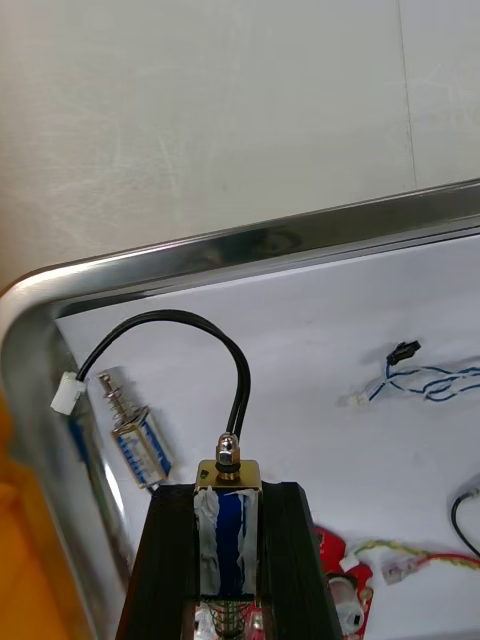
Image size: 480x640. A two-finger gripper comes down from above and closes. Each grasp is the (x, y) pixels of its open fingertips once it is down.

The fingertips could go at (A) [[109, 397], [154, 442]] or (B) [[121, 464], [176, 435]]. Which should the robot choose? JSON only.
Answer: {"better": "B", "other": "too_narrow"}

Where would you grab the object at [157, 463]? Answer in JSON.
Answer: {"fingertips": [[97, 440], [171, 407]]}

